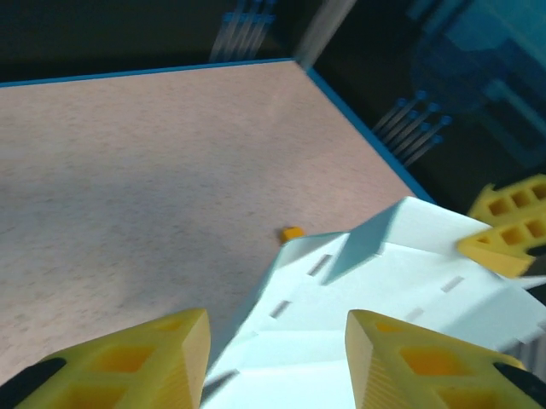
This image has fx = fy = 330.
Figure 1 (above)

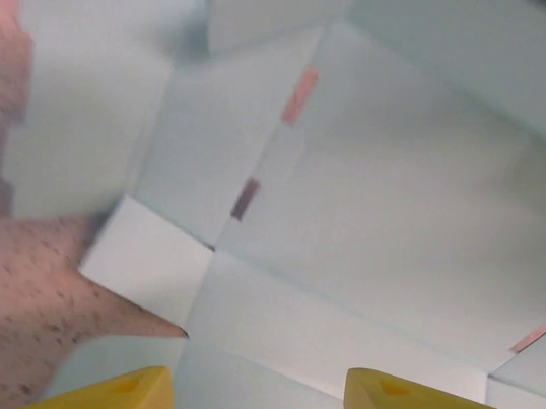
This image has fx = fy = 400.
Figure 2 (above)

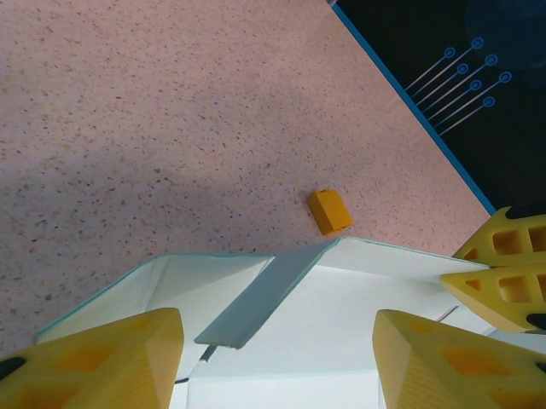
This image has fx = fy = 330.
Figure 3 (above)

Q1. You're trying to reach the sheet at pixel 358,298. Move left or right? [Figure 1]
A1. Right

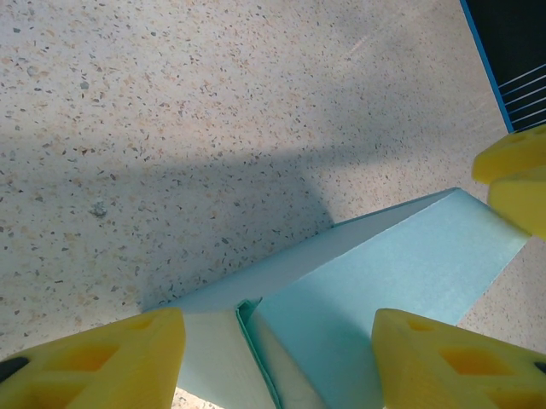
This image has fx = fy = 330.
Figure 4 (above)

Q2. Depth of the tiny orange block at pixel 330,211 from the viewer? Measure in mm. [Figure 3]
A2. ~316 mm

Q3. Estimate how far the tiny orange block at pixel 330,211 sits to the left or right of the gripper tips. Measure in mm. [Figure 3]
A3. Right: 49 mm

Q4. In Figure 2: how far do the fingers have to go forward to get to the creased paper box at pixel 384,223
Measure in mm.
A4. ~78 mm

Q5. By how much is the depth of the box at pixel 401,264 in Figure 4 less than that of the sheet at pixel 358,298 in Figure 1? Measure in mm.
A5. 102 mm

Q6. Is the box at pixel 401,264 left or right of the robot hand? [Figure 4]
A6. Right

